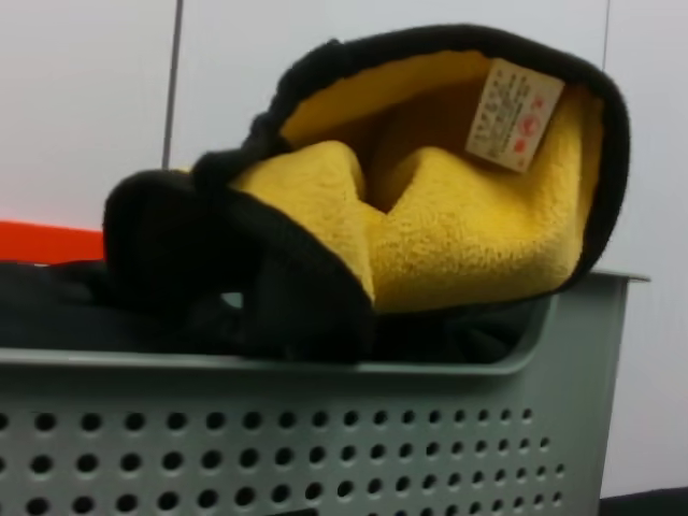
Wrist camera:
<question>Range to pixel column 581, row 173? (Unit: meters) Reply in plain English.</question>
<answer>Estimated at 0.188 m.</answer>
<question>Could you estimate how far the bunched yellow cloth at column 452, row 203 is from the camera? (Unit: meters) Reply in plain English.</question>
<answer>It's 0.177 m away.</answer>
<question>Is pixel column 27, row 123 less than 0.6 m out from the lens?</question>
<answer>yes</answer>
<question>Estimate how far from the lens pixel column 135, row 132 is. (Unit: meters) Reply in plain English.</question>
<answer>About 0.400 m.</answer>
